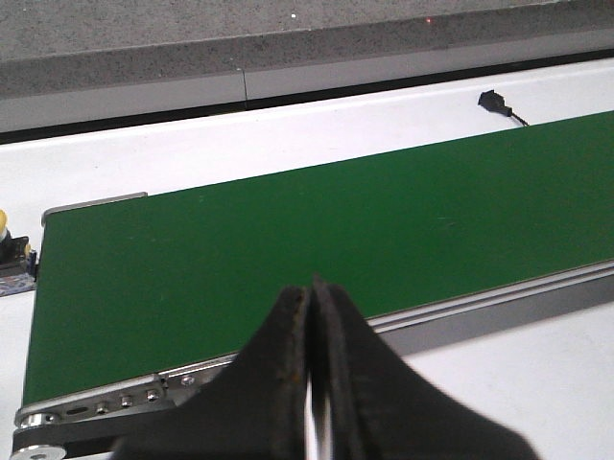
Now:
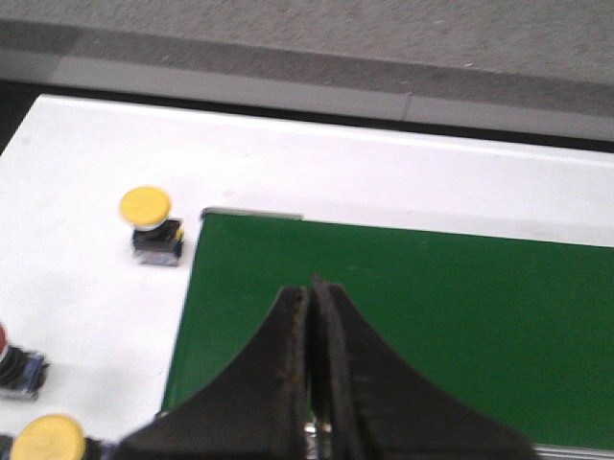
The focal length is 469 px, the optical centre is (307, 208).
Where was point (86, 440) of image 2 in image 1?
out of view
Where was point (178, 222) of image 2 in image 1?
[25, 239]
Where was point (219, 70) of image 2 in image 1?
[46, 89]
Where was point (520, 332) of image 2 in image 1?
[367, 233]
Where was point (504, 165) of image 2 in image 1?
[346, 115]
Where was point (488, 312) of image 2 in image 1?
[337, 225]
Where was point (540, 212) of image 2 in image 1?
[384, 144]
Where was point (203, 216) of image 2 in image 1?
[44, 220]
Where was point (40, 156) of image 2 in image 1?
out of view
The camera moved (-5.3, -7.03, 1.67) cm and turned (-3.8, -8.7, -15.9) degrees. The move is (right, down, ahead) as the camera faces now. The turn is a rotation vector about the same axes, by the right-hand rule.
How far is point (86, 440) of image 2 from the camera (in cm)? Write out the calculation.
Match in image 1: out of view, so can't triangulate
Depth ≈ 27.6 cm
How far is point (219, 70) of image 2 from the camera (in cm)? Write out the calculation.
Match in image 1: (46, 89)
Lens distortion: small
With the camera's turn undone = (46, 89) rotated by (3.8, 8.7, 15.9) degrees = (171, 9)
Disparity in y = 9 - 70 = -61 px
Pixels from centre = 9 - 208 = -199 px
Depth = (focal length · move down - pixels from centre · move ahead) / disparity = (469 · (-7.03) - (-199) · 1.67) / (-61) = (-3297.07 - (-332.33)) / (-61) = -2964.74 / (-61) = 48.6 cm
